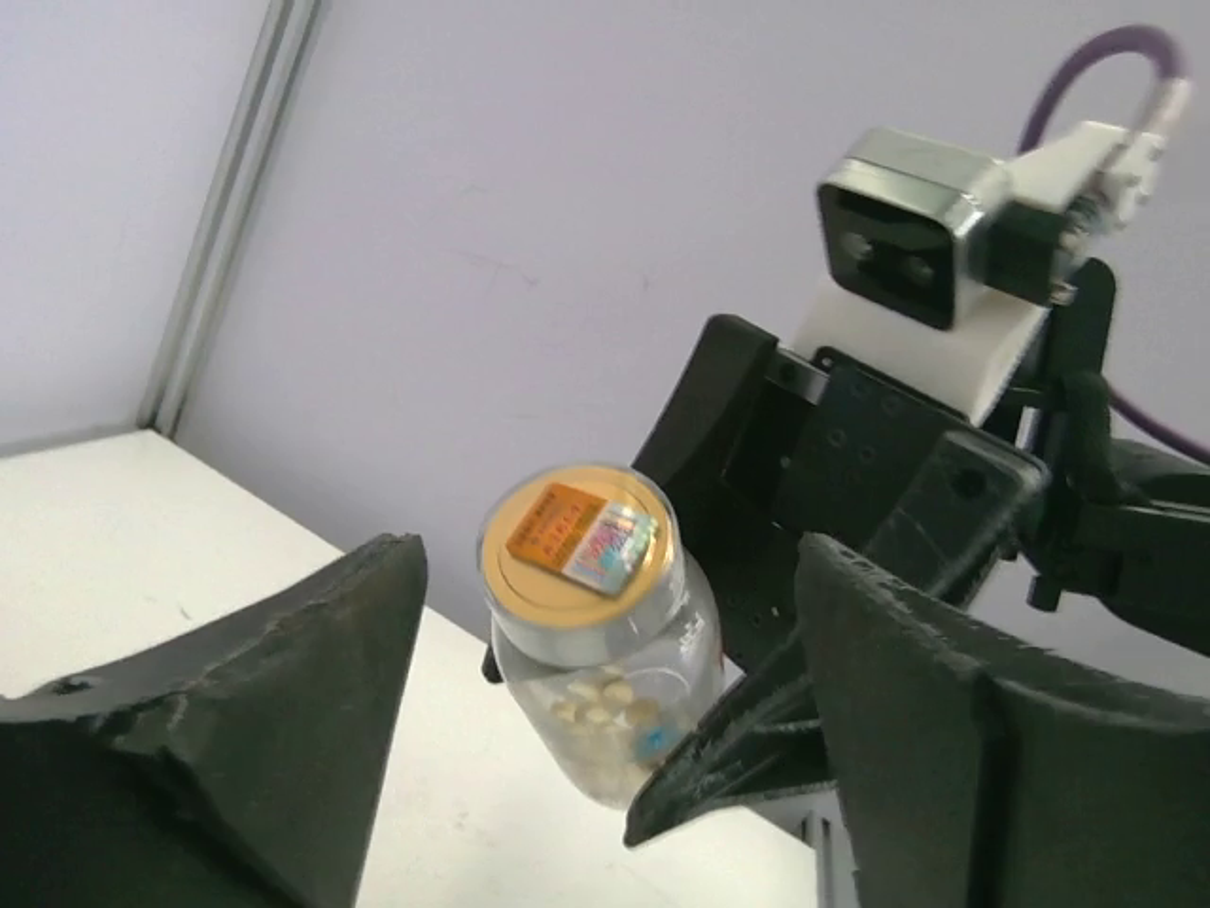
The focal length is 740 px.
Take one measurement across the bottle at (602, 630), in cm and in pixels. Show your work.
Real size ≈ 5.0 cm
Opposite edges: (505, 679), (706, 578)
Size in pixels = √((706 - 505)² + (679 - 578)²) = 225 px
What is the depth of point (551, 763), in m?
0.550
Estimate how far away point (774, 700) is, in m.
0.168
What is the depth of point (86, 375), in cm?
63.3
